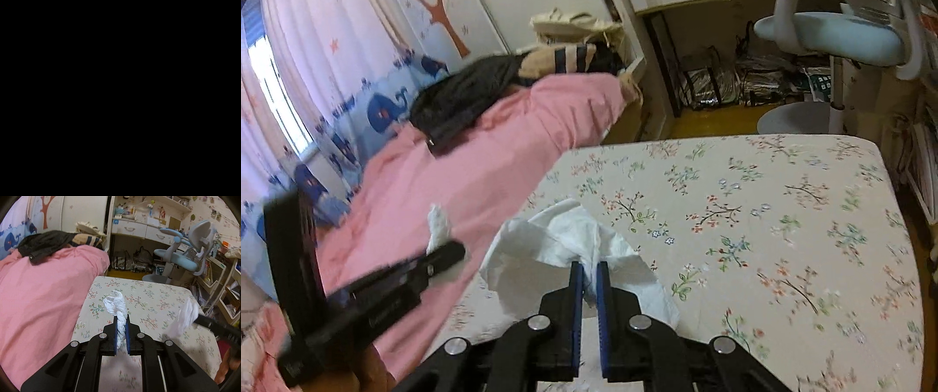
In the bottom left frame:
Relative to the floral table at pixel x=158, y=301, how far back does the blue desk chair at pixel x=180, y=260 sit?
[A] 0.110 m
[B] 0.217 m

B

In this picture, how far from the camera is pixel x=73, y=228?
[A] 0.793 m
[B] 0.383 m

A

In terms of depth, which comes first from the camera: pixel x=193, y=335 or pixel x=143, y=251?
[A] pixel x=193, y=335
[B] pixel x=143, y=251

A

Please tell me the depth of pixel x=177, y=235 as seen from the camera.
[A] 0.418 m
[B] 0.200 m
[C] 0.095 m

A

